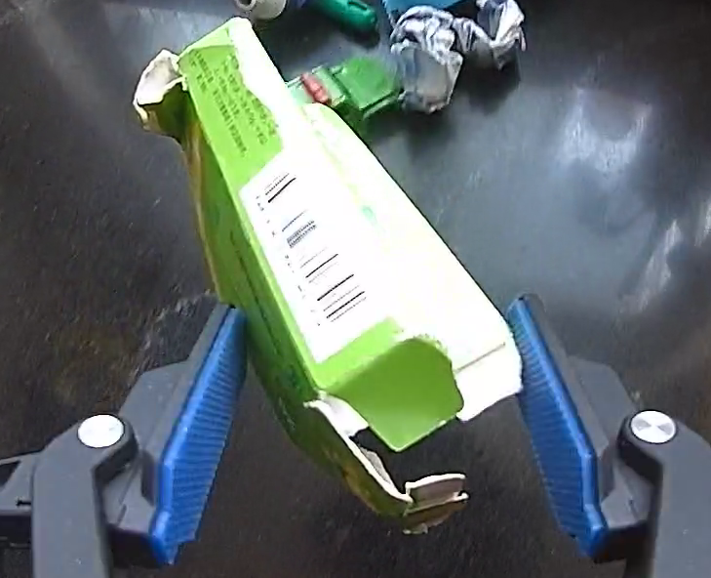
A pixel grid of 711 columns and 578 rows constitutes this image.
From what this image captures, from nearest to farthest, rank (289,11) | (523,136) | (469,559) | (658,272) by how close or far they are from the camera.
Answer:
(469,559) → (658,272) → (523,136) → (289,11)

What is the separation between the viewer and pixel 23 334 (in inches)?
9.80

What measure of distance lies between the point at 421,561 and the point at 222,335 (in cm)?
13.3

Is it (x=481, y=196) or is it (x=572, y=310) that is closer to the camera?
(x=572, y=310)

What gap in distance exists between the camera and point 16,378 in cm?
24.1

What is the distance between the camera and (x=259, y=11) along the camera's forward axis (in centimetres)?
26.6

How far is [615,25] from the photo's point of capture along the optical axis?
10.50 inches

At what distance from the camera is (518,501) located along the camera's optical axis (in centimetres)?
20.0

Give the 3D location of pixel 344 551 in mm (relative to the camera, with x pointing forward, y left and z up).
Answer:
(202, 5, -96)

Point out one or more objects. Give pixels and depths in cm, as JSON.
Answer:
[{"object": "green carton", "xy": [318, 229], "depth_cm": 10.7}]

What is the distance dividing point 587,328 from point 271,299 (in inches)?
5.95

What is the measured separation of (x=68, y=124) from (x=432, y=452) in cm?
24.5

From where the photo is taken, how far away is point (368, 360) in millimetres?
94

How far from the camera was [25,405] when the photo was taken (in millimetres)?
236

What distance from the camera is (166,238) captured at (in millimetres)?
257

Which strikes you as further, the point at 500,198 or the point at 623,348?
the point at 500,198

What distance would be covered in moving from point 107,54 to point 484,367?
30.1cm

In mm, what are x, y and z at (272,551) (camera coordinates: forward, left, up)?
(205, 30, -98)
